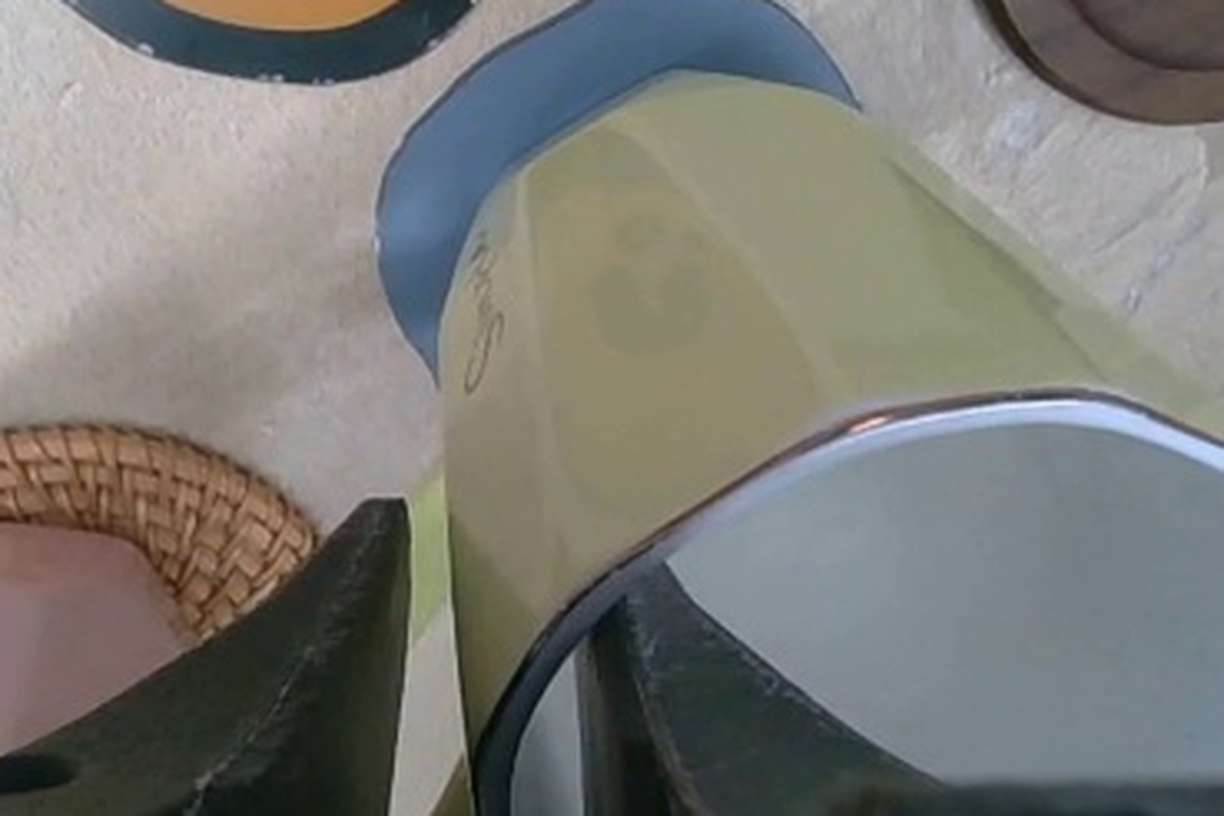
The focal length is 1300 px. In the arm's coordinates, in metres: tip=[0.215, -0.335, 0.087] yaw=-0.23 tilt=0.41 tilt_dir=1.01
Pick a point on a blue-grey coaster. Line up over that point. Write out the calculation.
Blue-grey coaster: at (482, 131)
Spot straight below the gripper: (492, 523)
Gap right in the image: about 0.006 m
Gap up in the image: about 0.024 m
Image right, in the arm's axes = (cos(yaw), sin(yaw)) = (cos(-0.23), sin(-0.23)) = (0.974, -0.228)
Image up, in the arm's axes = (-sin(yaw), cos(yaw)) = (0.228, 0.974)
Move = gap right * image right + gap up * image up = 0.006 * (0.974, -0.228) + 0.024 * (0.228, 0.974) = (0.011, 0.022) m
Target = tip + move = (0.215, -0.335) + (0.011, 0.022) = (0.226, -0.313) m
Length of the move = sqrt(0.011^2 + 0.022^2) = 0.025 m
Lined up before the move (within 0.02 m)? 0.025 >= 0.02, so no
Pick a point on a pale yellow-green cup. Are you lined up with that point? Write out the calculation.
Pale yellow-green cup: at (814, 330)
Spot straight below the gripper: (492, 523)
Gap right in the image: about 0.026 m
Gap up in the image: about 0.036 m
Image right, in the arm's axes = (cos(yaw), sin(yaw)) = (cos(-0.23), sin(-0.23)) = (0.974, -0.228)
Image up, in the arm's axes = (-sin(yaw), cos(yaw)) = (0.228, 0.974)
Move = gap right * image right + gap up * image up = 0.026 * (0.974, -0.228) + 0.036 * (0.228, 0.974) = (0.034, 0.029) m
Target = tip + move = (0.215, -0.335) + (0.034, 0.029) = (0.249, -0.306) m
Length of the move = sqrt(0.034^2 + 0.029^2) = 0.045 m
Lined up (within 0.02 m)? 0.045 >= 0.02, so no
